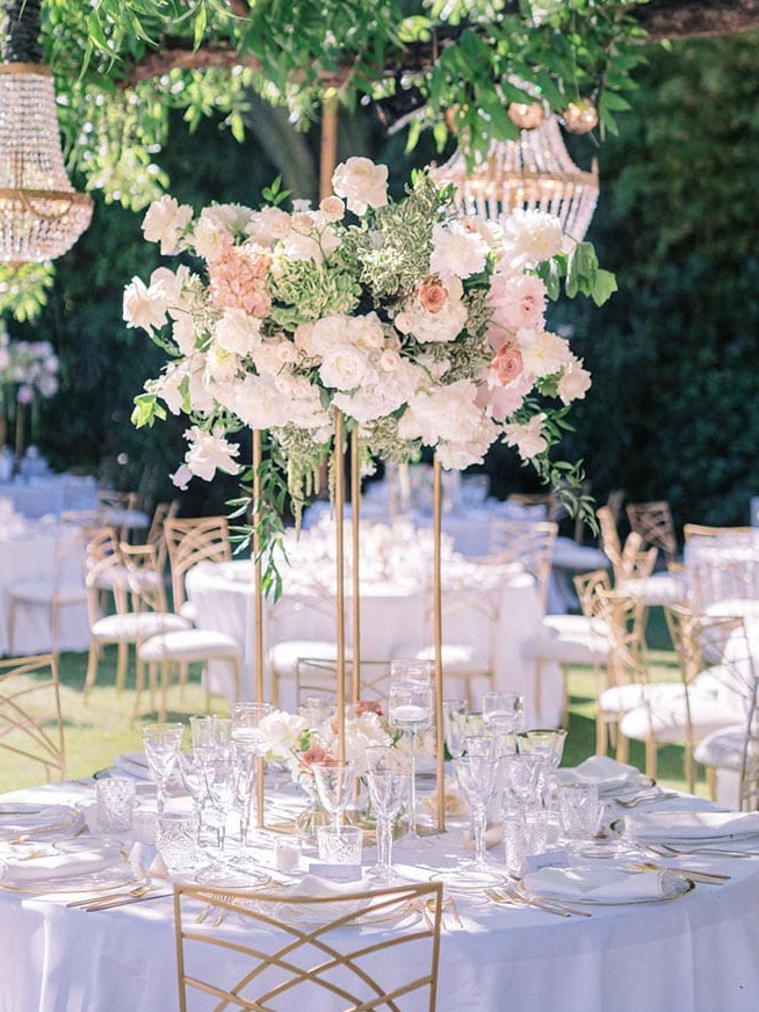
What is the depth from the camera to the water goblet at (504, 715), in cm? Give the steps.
Edge pixels: (481, 712), (523, 712)
Real size across the view ≈ 9.1 cm
Apparent size = 523 - 481 = 42 px
Focal length ≈ 1560 px
Depth = focal length * real size / apparent size = 1560 * 9.1 / 42 = 338.0 cm
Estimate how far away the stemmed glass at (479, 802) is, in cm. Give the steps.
Edge pixels: (479, 735), (478, 870)
Real size across the view ≈ 26.2 cm
Apparent size = sqrt((479 - 478)^2 + (870 - 735)^2) = 135 px
Depth = focal length * real size / apparent size = 1560 * 26.2 / 135 = 302.8 cm
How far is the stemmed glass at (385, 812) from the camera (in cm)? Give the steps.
Edge pixels: (387, 746), (387, 880)
Real size across the view ≈ 25.0 cm
Apparent size = 880 - 746 = 134 px
Depth = focal length * real size / apparent size = 1560 * 25.0 / 134 = 291.0 cm
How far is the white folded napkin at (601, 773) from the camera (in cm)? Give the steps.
Edge pixels: (560, 768), (643, 787)
Real size across the view ≈ 20.0 cm
Apparent size = sqrt((643 - 560)^2 + (787 - 768)^2) = 85 px
Depth = focal length * real size / apparent size = 1560 * 20.0 / 85 = 367.1 cm
